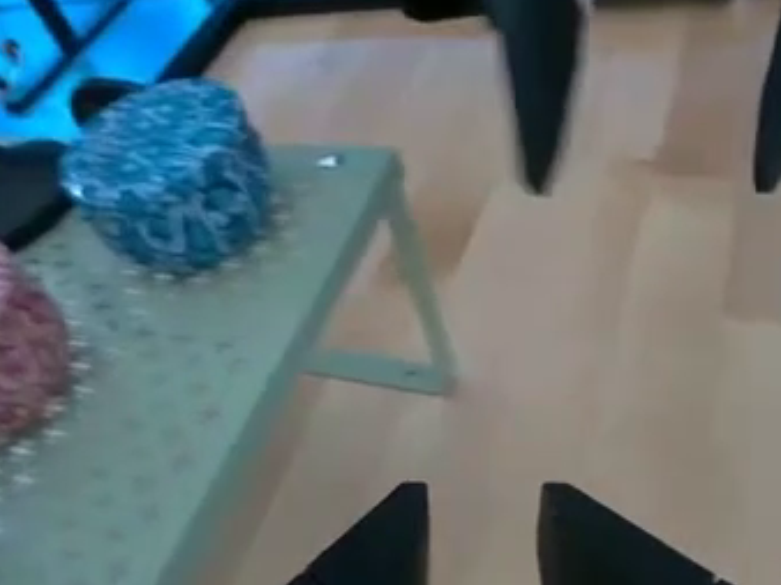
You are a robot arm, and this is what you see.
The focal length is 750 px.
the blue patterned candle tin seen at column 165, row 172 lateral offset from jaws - left 9cm
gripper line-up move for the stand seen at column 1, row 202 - left 17cm and up 2cm
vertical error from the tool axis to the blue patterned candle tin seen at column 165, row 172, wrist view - up 4cm
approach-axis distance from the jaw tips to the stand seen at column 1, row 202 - 19cm
